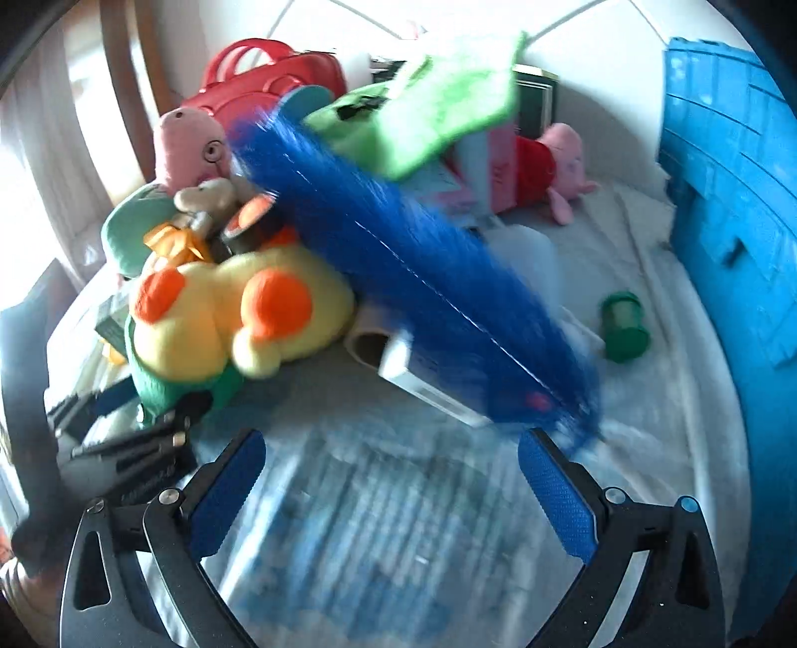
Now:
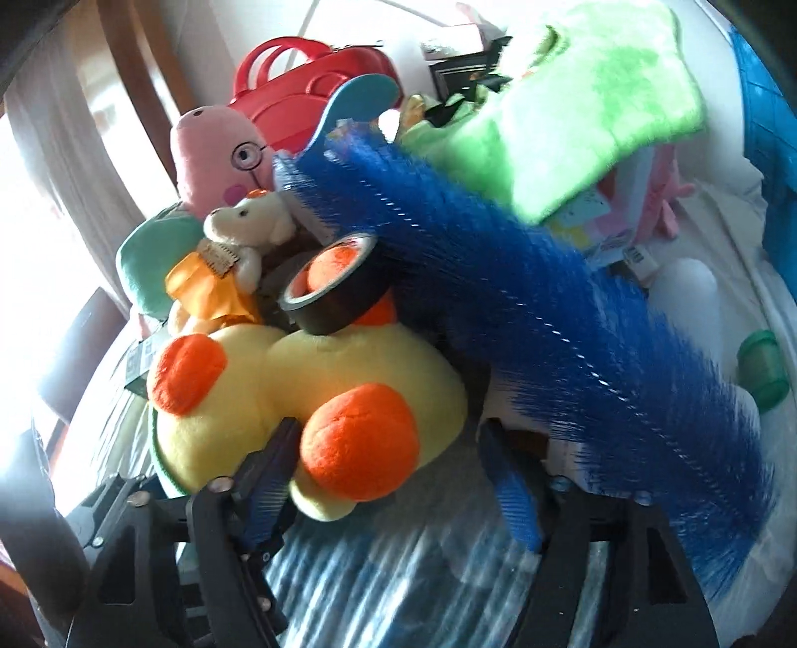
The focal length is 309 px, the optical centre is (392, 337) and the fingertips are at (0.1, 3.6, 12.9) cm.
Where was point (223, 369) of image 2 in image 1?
[184, 286]
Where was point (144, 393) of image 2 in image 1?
[108, 332]
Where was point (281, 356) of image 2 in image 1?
[223, 272]
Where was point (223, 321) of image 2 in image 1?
[184, 262]
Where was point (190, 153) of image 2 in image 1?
[170, 149]
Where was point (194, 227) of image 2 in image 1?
[169, 204]
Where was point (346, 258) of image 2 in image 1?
[264, 204]
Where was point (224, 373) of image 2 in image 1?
[185, 289]
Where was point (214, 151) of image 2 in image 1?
[189, 147]
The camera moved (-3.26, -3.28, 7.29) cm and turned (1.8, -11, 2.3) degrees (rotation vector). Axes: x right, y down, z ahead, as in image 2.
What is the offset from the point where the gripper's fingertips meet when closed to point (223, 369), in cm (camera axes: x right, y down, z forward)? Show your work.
Same point in image 1: (184, 286)
Lens distortion: too large to triangulate
Estimated depth: about 11.4 cm
Right of the camera: about -7.0 cm
Down from the camera: about 1.3 cm
From the fingertips = (right, down, depth) - fingertips = (-7.0, 1.3, 11.4) - (0.1, 3.6, 12.9) = (-7.1, -2.3, -1.5) cm
Between the fingers? no
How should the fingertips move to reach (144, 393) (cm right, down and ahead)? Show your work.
Same point in image 1: (108, 332)
Lens distortion: too large to triangulate
Estimated depth: about 18.0 cm
Right of the camera: about -19.4 cm
Down from the camera: about 4.4 cm
From the fingertips = (right, down, depth) - fingertips = (-19.4, 4.4, 18.0) - (0.1, 3.6, 12.9) = (-19.5, 0.8, 5.1) cm
Between the fingers? no
